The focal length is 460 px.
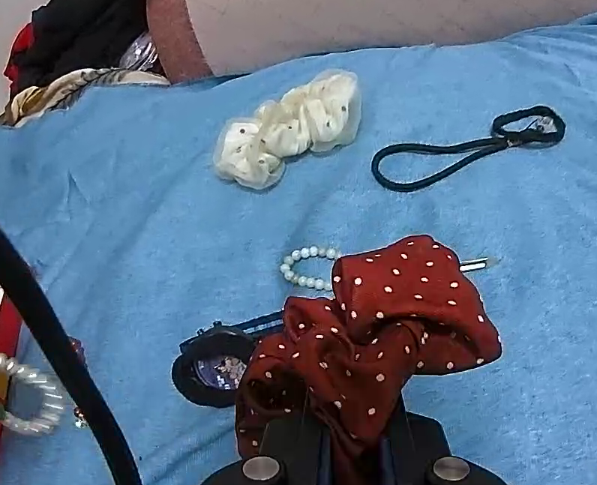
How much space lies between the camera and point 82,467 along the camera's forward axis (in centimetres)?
23.4

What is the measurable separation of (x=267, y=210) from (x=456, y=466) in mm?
264

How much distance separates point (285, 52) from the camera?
51.5cm

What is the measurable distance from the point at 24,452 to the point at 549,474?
316 mm

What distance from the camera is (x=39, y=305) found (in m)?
0.050

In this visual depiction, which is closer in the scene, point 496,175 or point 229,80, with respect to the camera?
point 496,175

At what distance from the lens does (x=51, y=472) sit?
0.237m

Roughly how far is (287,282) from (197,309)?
0.203 ft

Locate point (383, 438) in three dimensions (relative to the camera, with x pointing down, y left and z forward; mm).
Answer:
(42, -18, 91)

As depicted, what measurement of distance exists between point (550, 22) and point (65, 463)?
1.942 ft

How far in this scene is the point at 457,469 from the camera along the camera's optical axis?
0.072 m

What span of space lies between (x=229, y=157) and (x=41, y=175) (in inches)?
11.38

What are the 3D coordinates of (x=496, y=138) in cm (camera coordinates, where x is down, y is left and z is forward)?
(-7.2, -13.3, 28.7)

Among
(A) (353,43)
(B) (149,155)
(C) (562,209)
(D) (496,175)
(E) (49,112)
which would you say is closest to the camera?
(C) (562,209)

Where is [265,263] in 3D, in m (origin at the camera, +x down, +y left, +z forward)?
(0.013, 0.021, 0.293)

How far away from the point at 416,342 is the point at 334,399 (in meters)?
0.025

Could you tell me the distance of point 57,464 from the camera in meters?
0.240

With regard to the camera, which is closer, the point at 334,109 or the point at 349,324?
the point at 349,324

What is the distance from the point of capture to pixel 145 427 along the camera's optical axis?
0.241 metres

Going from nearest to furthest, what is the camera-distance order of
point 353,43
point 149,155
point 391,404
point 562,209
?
point 391,404, point 562,209, point 149,155, point 353,43

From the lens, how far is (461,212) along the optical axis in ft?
0.870

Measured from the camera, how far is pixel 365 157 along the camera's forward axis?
1.065ft

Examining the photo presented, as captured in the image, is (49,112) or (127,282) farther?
(49,112)
